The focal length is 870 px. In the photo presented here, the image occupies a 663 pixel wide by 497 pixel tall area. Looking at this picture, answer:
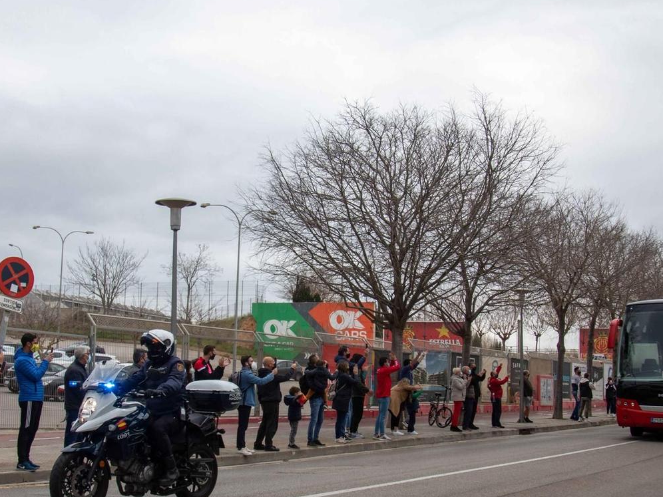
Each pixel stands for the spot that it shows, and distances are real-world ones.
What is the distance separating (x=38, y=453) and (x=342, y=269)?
15771mm

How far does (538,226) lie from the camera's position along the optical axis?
30.1 m

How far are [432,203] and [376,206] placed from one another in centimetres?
178

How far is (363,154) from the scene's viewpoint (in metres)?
28.3

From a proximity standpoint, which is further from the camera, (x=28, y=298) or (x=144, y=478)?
(x=28, y=298)

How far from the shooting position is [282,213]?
2843 cm

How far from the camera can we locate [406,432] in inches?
908

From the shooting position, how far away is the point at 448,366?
111 ft

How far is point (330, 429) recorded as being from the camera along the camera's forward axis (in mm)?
23679

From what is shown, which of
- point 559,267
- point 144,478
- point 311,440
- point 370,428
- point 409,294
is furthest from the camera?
point 559,267

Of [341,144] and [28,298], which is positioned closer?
[341,144]

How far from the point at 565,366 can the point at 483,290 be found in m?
21.1

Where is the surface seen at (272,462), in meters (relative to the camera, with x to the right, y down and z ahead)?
(-1.06, 3.83, 15.35)

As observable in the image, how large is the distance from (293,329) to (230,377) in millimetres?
43137

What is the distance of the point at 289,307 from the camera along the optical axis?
66293mm

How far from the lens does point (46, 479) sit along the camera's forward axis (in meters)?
11.2

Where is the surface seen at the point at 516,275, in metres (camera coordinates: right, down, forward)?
(6.43, 0.98, 30.79)

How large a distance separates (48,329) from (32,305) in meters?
32.0

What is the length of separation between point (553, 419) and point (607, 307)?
10161 mm

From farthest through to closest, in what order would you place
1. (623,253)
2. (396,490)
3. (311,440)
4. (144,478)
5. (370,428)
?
(623,253), (370,428), (311,440), (396,490), (144,478)

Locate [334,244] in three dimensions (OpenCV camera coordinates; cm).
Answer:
(8, -12, 2857)

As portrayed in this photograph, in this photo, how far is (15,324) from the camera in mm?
22135

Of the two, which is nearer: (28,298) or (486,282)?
(486,282)
